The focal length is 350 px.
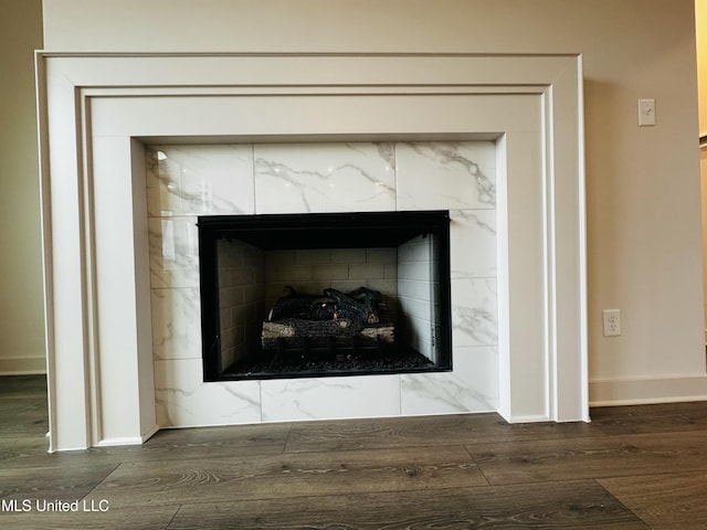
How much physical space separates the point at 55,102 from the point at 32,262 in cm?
150

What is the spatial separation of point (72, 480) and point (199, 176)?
3.70 ft

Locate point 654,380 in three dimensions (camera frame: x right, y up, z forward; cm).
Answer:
(132, -51, 153)

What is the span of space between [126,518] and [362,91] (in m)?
1.56

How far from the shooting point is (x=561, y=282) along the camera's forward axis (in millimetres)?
1394

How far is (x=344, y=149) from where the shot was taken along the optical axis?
4.79ft

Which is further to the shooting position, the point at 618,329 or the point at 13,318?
the point at 13,318

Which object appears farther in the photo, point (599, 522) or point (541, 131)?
point (541, 131)

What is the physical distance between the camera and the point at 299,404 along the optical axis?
57.4 inches

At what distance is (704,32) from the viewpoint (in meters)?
2.43

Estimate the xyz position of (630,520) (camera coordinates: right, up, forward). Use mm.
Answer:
(682, -630, 857)

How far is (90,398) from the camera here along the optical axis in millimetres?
1305

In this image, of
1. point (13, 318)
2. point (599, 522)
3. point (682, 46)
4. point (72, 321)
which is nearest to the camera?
point (599, 522)

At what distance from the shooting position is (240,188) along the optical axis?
1439mm

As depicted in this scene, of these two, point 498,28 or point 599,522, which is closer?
point 599,522

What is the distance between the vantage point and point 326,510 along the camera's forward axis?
915mm

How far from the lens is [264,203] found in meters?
1.44

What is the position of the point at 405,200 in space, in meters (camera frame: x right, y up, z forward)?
(0.22, 0.27, 1.47)

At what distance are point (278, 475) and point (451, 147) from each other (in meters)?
1.38

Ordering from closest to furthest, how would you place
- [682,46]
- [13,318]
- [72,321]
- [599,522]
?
[599,522]
[72,321]
[682,46]
[13,318]

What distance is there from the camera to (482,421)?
1.42 metres

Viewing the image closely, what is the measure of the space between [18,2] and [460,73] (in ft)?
9.42

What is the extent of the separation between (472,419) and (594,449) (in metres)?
0.42
